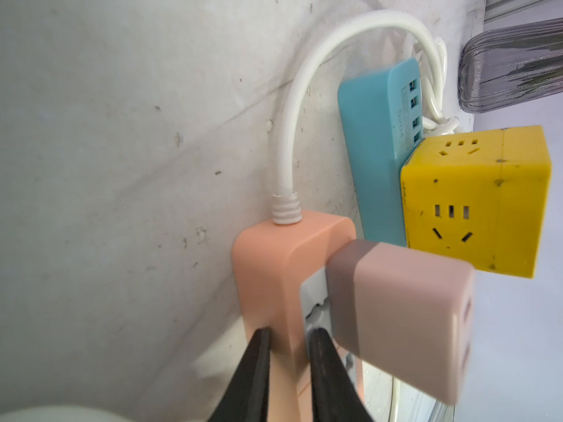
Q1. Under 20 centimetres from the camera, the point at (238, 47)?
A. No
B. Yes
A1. B

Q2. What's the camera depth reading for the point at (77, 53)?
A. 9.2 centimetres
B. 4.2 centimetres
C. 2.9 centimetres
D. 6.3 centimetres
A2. D

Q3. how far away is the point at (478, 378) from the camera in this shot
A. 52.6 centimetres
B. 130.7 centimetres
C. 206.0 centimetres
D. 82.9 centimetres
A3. A

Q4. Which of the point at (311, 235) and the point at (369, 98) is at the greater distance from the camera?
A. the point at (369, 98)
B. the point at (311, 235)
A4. A

